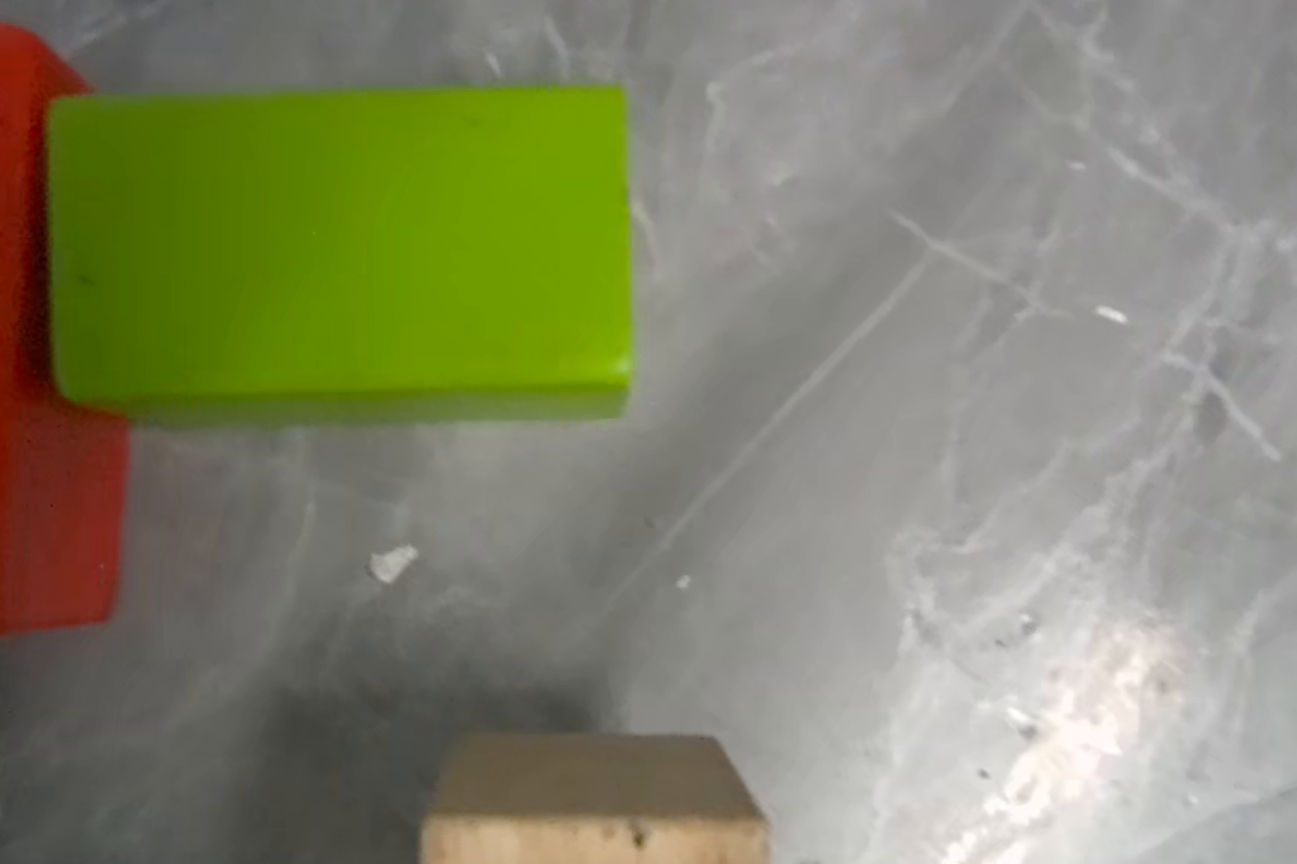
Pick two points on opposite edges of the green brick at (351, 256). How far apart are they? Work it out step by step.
Physical size ≈ 5.9 cm
Endpoints: (49, 262), (627, 252)
Size in the image = √((627 − 49)² + (262 − 252)²) = 578 px
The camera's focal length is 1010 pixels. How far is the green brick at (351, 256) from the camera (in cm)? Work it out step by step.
Depth = focal length × physical size / size in the image = 1010 × 5.9 / 578 = 10.3 cm
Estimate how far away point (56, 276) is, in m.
0.10
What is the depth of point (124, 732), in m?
0.13
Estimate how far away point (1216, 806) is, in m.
0.13
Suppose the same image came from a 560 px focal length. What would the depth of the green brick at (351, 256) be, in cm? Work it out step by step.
Depth = focal length × physical size / size in the image = 560 × 5.9 / 578 = 5.7 cm
